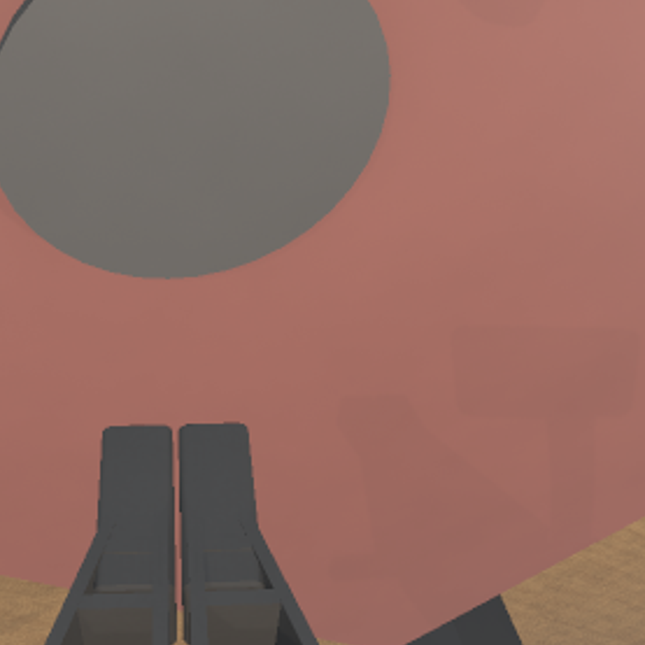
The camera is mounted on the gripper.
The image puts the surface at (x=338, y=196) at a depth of 23 cm.
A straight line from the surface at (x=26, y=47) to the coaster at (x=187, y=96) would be 4 cm long.
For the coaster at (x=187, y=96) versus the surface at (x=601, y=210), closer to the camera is the coaster at (x=187, y=96).
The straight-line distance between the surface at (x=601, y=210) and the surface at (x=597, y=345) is 7 cm.
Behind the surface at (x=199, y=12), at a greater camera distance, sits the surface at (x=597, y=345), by 15 cm.
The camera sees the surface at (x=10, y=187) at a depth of 20 cm.
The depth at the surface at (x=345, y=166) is 22 cm.
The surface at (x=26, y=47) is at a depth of 17 cm.
